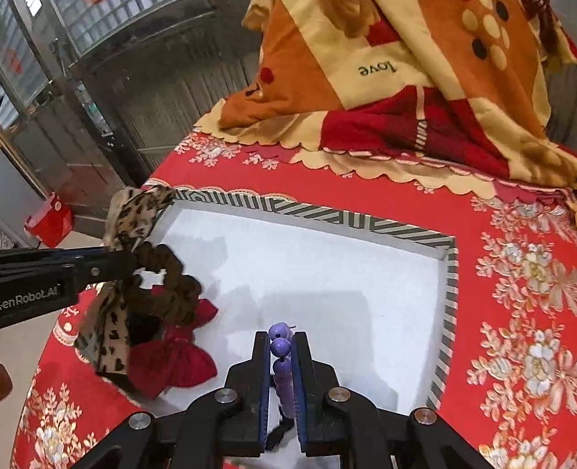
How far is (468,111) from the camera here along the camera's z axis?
1.004 ft

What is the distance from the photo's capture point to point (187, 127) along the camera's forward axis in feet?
2.804

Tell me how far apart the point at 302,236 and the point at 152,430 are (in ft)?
0.806

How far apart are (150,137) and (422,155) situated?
0.979 meters

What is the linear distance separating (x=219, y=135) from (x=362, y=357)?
0.415 m

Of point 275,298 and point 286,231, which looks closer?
point 275,298

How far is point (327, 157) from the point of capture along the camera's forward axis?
0.363 meters

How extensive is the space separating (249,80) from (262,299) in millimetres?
614

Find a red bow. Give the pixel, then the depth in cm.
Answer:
[177,362], 20.5 cm

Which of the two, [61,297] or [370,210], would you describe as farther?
[370,210]

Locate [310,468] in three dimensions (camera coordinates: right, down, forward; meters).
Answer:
(0.019, 0.168, 0.148)

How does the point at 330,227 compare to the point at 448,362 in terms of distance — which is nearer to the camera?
the point at 448,362

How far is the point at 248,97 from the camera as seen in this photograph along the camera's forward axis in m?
0.470

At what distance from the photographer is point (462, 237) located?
0.260 metres

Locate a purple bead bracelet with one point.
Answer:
(280,347)

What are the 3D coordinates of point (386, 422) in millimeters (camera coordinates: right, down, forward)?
(28, 50, 60)

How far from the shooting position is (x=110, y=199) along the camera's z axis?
136.9 cm

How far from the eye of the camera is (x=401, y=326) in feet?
0.696

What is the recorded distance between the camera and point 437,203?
0.293 m
